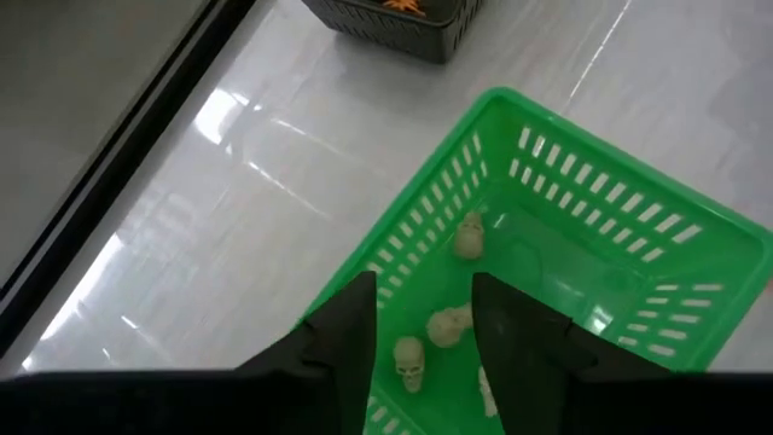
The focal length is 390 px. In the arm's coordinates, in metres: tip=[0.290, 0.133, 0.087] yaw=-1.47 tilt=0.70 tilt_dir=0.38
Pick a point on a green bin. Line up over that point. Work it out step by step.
Green bin: at (676, 230)
Going straight down, the gripper lands at: (450, 314)
Gap right in the image ≈ 0.086 m
Gap up in the image ≈ 0.025 m
Image right, in the arm's axes = (cos(yaw), sin(yaw)) = (cos(-1.47), sin(-1.47)) = (0.101, -0.995)
Image up, in the arm's axes = (-sin(yaw), cos(yaw)) = (0.995, 0.101)
Move = gap right * image right + gap up * image up = 0.086 * (0.101, -0.995) + 0.025 * (0.995, 0.101) = (0.034, -0.083) m
New position = tip + move = (0.290, 0.133) + (0.034, -0.083) = (0.324, 0.050) m
Distance to move = sqrt(0.034^2 + (-0.083)^2) = 0.090 m
Lined up to begin with (within 0.02 m)? 0.090 >= 0.02, so no
